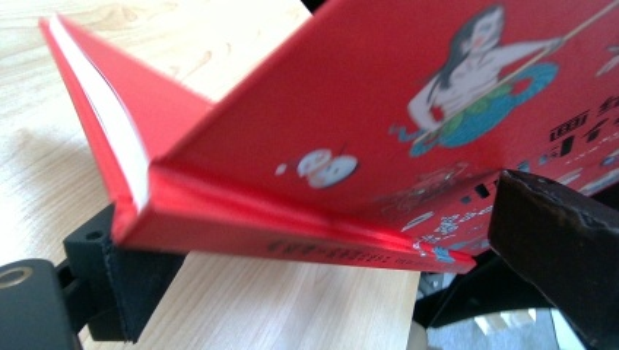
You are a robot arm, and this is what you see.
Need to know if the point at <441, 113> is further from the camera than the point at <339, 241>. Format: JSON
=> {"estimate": false}
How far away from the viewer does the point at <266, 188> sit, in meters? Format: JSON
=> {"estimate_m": 0.069}
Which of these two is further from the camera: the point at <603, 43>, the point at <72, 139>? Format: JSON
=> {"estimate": "point at <72, 139>"}
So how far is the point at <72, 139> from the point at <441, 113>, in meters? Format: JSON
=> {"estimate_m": 0.229}
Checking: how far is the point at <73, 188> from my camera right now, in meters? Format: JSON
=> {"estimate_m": 0.193}
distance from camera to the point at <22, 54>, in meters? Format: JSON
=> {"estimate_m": 0.207}
